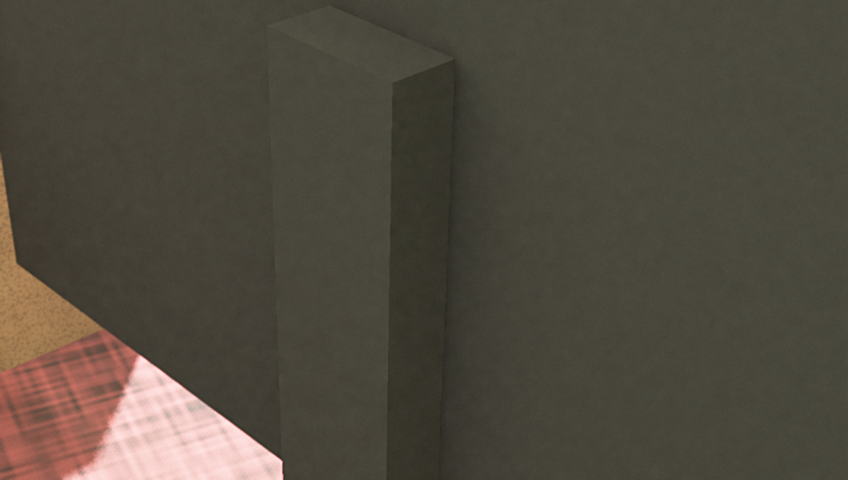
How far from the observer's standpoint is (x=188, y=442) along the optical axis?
2.256 ft

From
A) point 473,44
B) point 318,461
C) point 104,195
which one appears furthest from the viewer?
point 104,195

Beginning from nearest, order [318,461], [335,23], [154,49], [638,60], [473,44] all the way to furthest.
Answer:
[638,60] → [473,44] → [335,23] → [318,461] → [154,49]

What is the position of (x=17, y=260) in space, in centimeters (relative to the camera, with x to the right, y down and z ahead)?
(-19.9, 1.0, 68.3)

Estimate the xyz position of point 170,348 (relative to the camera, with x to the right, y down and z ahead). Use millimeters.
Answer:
(-109, 47, 599)

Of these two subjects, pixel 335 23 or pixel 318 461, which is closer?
pixel 335 23

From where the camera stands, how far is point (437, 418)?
47.0 centimetres

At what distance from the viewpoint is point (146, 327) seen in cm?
60.8

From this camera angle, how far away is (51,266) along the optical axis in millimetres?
657

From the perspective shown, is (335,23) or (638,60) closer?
(638,60)

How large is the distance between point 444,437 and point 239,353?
0.117 metres

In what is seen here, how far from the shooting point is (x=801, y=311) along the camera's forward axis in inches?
13.65

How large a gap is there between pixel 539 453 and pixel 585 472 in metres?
0.019

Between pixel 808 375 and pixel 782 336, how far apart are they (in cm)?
1.2

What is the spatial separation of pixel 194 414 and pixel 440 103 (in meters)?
0.348

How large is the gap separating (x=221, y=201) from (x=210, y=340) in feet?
0.236

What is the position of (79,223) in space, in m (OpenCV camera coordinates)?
(-0.153, -0.007, 0.620)

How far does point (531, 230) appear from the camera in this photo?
16.05 inches

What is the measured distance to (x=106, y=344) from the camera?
2.483 feet

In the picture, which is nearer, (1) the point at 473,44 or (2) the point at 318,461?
(1) the point at 473,44

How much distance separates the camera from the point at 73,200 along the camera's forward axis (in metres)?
0.616

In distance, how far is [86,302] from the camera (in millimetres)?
643

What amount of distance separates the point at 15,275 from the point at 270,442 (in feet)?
0.720
